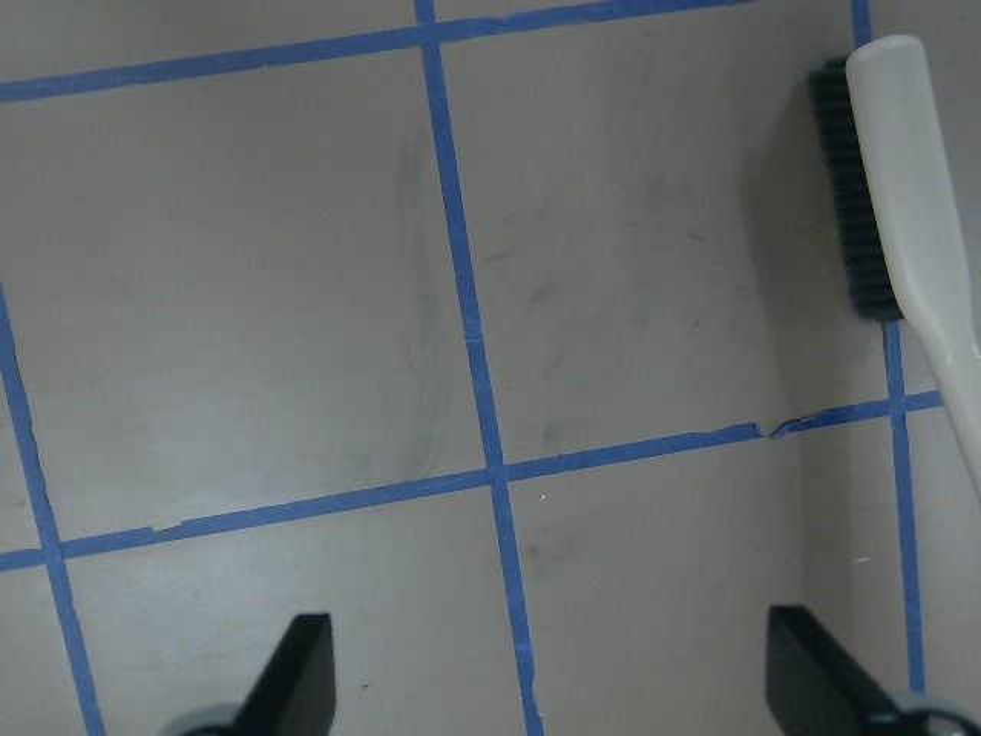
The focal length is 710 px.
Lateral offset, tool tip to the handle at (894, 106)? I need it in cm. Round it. 18 centimeters right.
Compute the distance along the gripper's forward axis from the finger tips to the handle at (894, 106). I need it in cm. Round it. About 20 centimeters.
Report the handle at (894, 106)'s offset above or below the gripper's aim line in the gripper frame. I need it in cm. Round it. 16 centimeters up.
